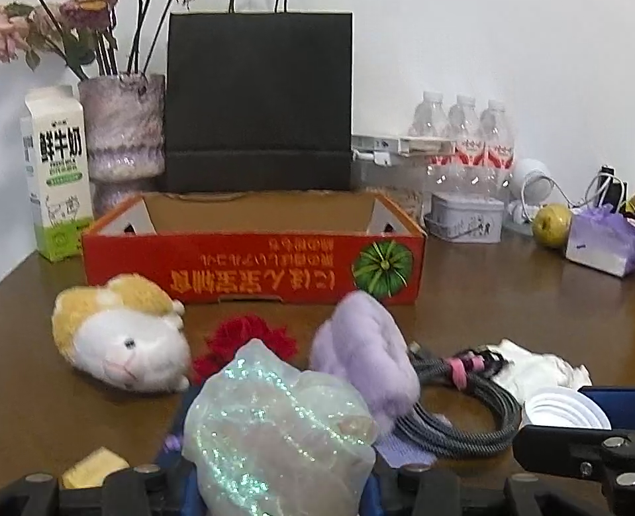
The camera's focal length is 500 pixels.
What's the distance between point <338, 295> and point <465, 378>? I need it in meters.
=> About 0.175 meters apart.
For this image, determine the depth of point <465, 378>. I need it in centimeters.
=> It's about 31.8 centimeters away.
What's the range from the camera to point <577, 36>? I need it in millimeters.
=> 795 millimeters.
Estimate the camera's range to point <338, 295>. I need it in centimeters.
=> It's 46.7 centimeters away.
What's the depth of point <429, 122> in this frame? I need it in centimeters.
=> It's about 78.7 centimeters away.
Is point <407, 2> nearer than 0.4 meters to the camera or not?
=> No.
